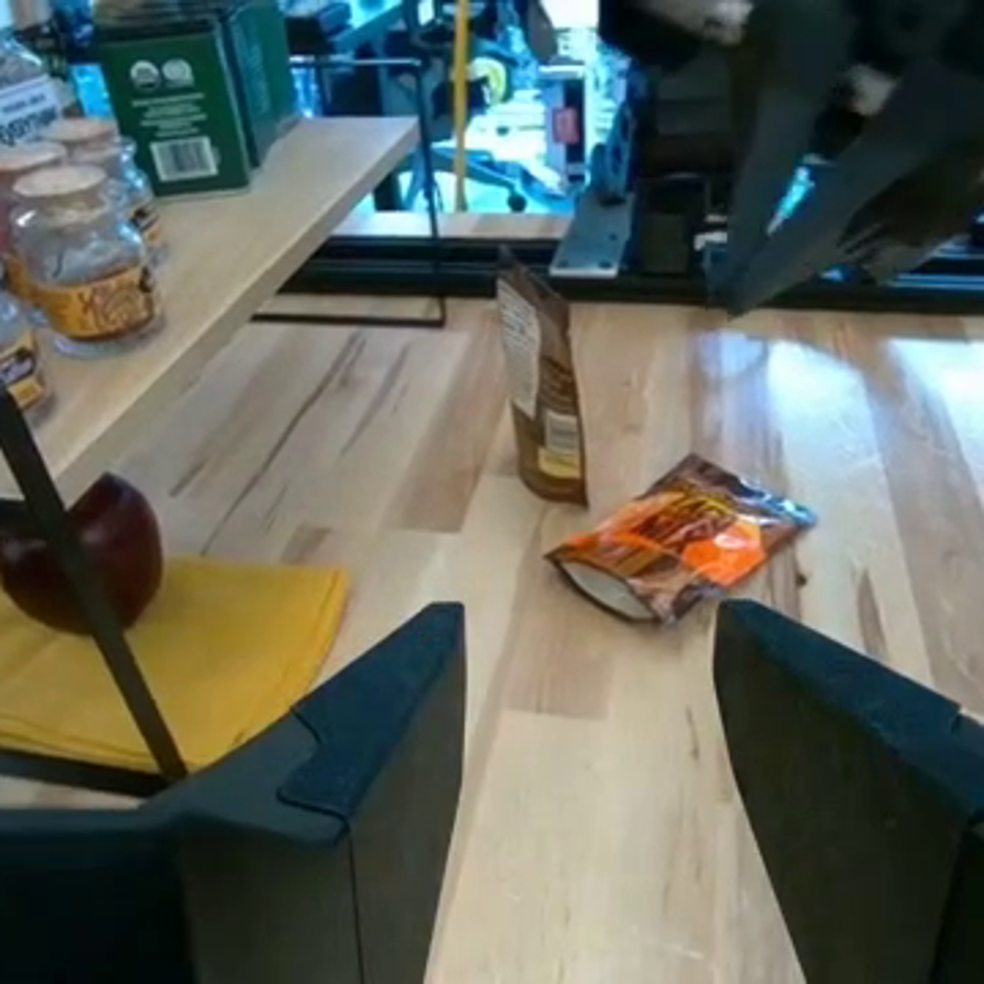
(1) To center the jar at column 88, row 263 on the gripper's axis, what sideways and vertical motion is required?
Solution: left by 15.1 centimetres, up by 2.9 centimetres
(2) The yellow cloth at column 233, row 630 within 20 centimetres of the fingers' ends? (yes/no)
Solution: no
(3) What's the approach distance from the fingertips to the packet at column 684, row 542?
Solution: around 29.7 centimetres
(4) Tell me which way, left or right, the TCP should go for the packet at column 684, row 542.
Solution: right
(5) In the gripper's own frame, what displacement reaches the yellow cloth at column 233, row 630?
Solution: left by 13.1 centimetres, down by 13.9 centimetres, forward by 26.5 centimetres
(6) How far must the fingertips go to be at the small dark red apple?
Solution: around 32.4 centimetres
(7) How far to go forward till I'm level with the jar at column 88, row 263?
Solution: around 21.7 centimetres
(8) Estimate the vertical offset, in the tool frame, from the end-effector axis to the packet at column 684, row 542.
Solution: down by 10.8 centimetres
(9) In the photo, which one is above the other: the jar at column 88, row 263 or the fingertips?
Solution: the jar at column 88, row 263
